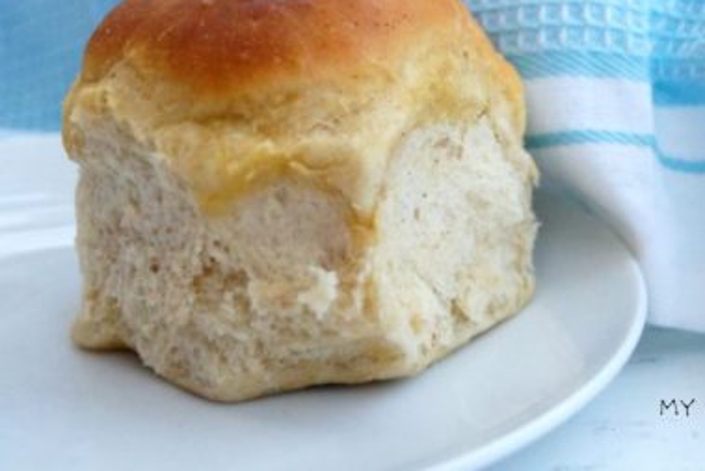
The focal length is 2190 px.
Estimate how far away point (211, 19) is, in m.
0.336
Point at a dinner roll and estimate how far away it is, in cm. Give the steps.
Pixel: (298, 172)
Edge pixels: (79, 224), (521, 112)
Size in pixels = √((521 − 79)² + (224 − 112)²) = 456 px
Actual size ≈ 7.0 cm
Distance from the camera = focal length × actual size ÷ size in pixels = 2190 × 7.0 ÷ 456 = 33.6 cm
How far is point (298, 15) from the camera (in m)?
0.336
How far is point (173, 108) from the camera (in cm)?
33.2
